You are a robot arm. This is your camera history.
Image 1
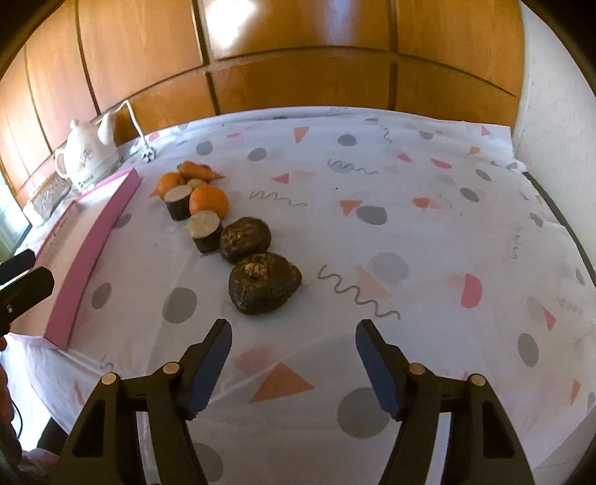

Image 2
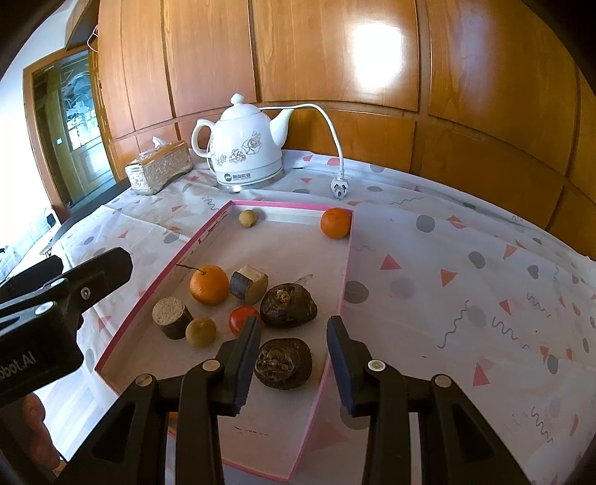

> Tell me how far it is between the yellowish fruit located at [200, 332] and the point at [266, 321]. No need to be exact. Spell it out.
Six centimetres.
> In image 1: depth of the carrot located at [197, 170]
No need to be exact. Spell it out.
Twenty-five centimetres.
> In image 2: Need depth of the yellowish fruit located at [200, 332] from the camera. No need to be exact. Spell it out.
Eighteen centimetres.
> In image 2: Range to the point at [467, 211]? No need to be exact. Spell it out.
Thirty-four centimetres.
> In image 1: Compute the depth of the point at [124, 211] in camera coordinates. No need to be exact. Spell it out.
Twenty-six centimetres.
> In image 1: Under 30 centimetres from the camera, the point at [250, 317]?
Yes.
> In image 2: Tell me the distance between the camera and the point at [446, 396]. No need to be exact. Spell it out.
Five centimetres.
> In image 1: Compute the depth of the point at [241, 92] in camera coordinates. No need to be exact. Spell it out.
Thirty-nine centimetres.
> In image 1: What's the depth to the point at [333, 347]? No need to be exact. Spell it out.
Thirteen centimetres.
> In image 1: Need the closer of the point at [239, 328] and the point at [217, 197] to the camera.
The point at [239, 328].
